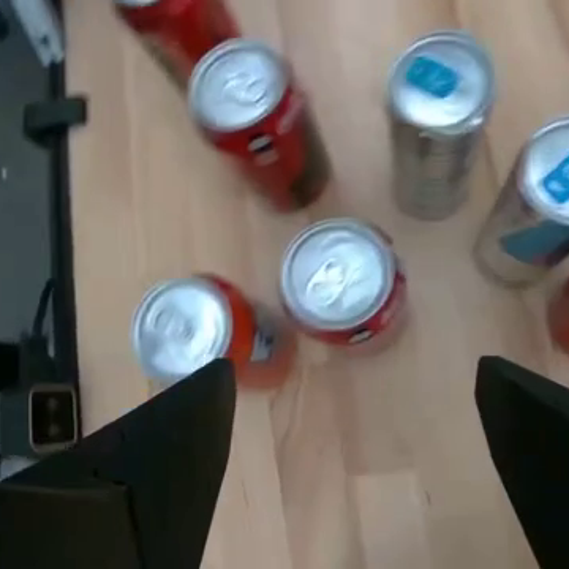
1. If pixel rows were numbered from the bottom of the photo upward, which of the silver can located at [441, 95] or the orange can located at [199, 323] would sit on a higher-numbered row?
The silver can.
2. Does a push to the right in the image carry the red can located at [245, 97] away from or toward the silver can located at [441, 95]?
Toward.
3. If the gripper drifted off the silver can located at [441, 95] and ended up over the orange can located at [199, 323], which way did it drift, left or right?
Left.
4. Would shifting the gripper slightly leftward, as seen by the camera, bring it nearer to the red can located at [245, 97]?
Yes.
